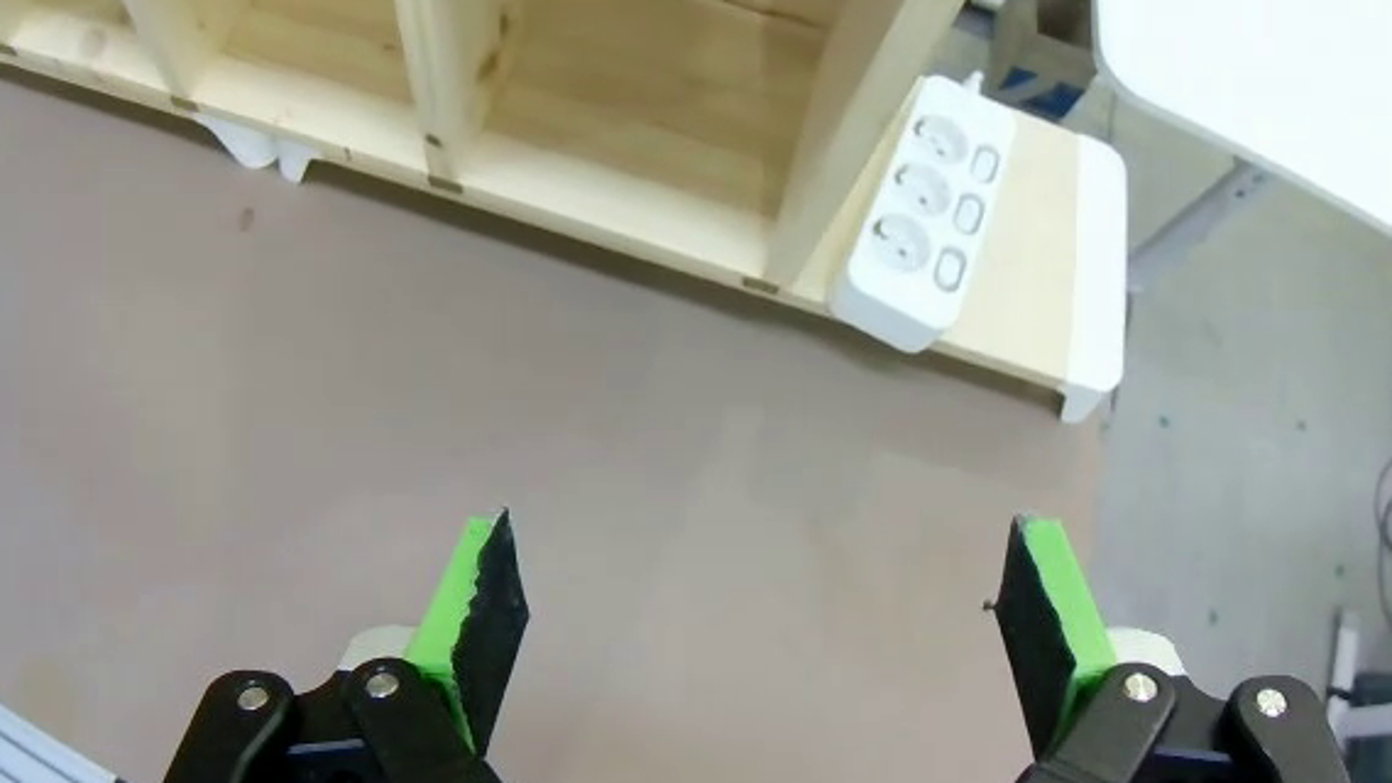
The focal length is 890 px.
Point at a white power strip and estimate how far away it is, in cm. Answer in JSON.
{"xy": [901, 289], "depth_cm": 48.3}
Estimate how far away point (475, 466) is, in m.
0.491
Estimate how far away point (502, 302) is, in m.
0.534
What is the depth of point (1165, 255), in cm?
108.7
